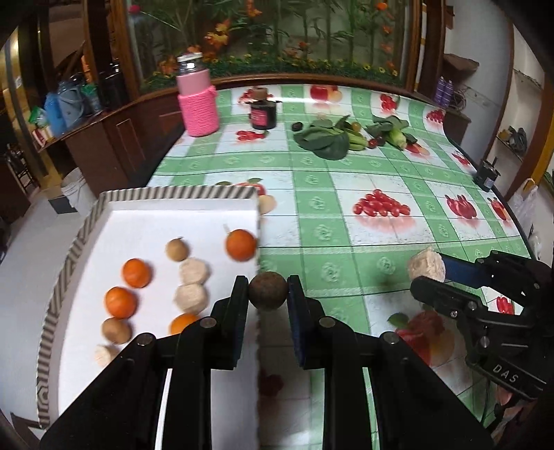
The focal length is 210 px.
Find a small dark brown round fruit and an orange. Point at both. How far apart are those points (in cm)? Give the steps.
Small dark brown round fruit: pixel (267, 290), depth ≈ 11.0 cm
Orange: pixel (241, 245), depth ≈ 20.2 cm
Difference in the image plane ≈ 3.0 cm
Depth difference = 20.2 - 11.0 = 9.2 cm
Straight-line distance = √(difference in the image plane² + depth difference²) = √(3.0² + 9.2²) = 9.7 cm
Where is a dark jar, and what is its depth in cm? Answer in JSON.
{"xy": [263, 116], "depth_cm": 40.5}
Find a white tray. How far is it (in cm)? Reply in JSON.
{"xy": [149, 222], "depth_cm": 25.0}
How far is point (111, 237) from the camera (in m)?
0.229
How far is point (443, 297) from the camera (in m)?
0.093
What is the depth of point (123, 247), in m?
0.222
